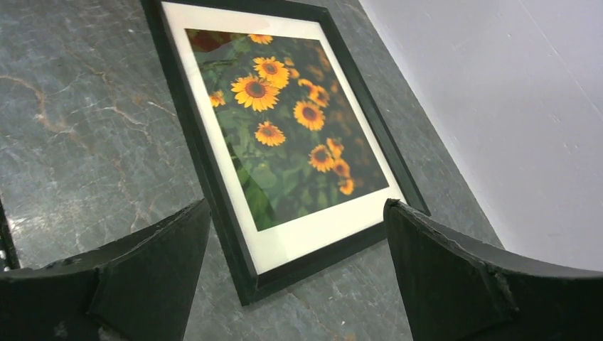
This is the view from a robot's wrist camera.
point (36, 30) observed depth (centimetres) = 34
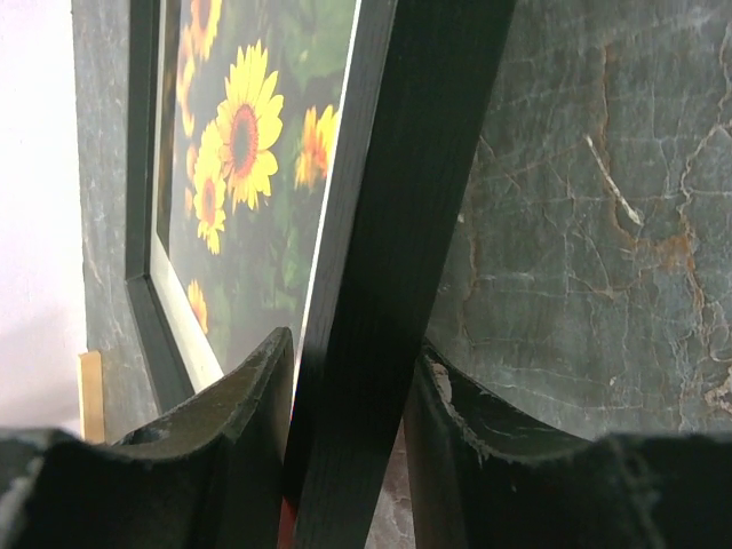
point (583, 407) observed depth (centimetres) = 18
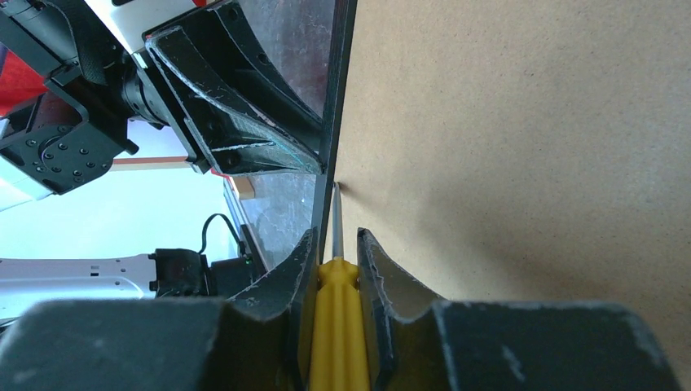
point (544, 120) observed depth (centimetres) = 10
